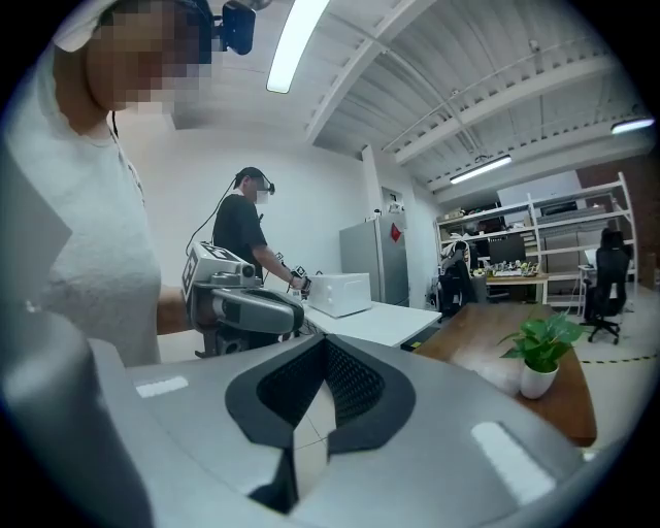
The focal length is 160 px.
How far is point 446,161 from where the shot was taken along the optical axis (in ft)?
7.456

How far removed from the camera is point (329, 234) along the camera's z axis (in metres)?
1.838

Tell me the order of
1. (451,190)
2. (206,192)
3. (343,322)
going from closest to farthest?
1. (343,322)
2. (206,192)
3. (451,190)

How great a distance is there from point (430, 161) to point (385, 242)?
2.446 metres

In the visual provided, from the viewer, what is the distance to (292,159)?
1695mm

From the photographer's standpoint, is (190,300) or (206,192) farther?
(206,192)

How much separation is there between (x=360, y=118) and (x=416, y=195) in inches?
76.95

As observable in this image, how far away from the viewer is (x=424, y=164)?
8.079ft

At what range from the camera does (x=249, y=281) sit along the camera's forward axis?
0.213 meters

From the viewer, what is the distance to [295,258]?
163.1 centimetres

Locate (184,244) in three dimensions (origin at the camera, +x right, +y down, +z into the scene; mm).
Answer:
(-1334, -165, 1150)

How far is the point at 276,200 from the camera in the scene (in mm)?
1579

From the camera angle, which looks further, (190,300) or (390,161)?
(390,161)

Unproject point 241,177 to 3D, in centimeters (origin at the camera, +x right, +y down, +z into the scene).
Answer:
(-58.3, -57.8, 91.2)

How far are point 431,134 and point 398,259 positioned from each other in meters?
2.001

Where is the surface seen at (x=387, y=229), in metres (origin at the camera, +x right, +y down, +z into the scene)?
(0.569, -0.315, 1.411)

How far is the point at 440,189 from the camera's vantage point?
10.456ft

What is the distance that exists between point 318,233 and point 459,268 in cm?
172.4

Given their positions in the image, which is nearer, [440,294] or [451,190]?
[440,294]

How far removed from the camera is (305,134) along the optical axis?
1778 mm

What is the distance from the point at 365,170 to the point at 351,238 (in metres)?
1.341

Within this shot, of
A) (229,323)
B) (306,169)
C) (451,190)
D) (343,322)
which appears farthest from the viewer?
(451,190)

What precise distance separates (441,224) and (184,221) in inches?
166.49
